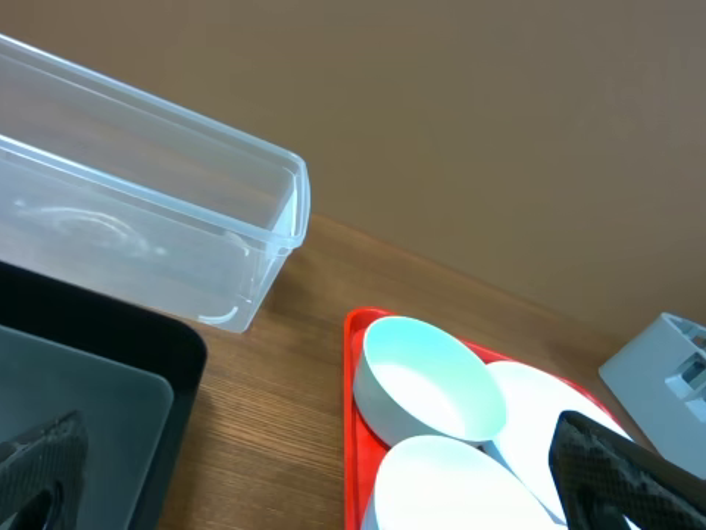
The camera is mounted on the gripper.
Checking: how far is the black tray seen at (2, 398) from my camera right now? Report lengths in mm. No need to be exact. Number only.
236
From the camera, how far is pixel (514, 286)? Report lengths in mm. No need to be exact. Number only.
683
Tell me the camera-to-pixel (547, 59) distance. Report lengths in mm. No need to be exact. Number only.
540
